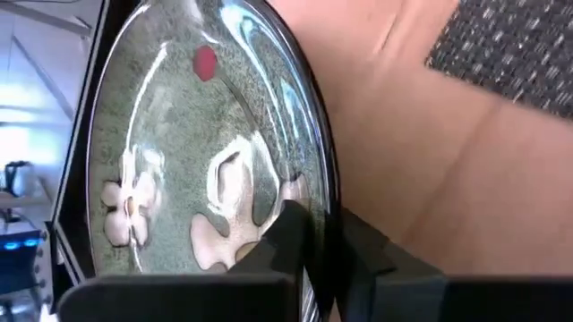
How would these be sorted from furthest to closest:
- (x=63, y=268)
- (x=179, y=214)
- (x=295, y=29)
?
(x=63, y=268)
(x=179, y=214)
(x=295, y=29)

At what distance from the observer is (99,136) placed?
0.627 ft

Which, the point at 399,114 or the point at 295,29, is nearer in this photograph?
the point at 399,114

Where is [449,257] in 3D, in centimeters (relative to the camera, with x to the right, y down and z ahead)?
(5.1, 2.9, 9.1)

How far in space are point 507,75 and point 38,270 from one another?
0.401m

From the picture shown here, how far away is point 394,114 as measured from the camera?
101 millimetres

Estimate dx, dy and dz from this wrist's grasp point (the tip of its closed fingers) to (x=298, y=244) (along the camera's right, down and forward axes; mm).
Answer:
(-8, 1, -39)

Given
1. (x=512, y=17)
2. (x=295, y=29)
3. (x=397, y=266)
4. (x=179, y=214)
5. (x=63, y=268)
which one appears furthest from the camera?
(x=63, y=268)

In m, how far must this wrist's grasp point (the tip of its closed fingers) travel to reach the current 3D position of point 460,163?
0.051

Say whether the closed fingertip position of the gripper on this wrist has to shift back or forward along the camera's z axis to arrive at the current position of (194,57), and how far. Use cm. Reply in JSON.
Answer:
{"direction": "forward", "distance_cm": 3.7}

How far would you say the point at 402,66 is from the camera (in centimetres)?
9.9

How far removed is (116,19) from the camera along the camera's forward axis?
22.3 cm

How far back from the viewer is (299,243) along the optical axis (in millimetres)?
72

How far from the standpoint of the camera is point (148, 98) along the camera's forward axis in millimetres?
173

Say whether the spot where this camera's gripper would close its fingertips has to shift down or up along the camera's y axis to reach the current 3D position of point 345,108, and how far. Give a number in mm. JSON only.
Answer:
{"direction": "up", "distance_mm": 40}

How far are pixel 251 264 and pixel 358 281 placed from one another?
0.024 m

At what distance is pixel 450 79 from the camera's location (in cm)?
9.1

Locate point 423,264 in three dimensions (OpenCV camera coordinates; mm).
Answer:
(29, 22, 62)

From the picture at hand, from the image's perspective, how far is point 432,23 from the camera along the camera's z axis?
0.093 meters

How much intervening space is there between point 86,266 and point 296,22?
24.6 centimetres

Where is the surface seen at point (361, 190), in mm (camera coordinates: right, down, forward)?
(27, 10, 107)

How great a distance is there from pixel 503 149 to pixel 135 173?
0.614ft

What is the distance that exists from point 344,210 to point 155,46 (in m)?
0.138

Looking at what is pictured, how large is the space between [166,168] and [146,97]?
4.6cm

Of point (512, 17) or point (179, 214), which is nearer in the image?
point (512, 17)

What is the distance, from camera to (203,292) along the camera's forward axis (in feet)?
0.114

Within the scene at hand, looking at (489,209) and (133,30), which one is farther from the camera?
(133,30)
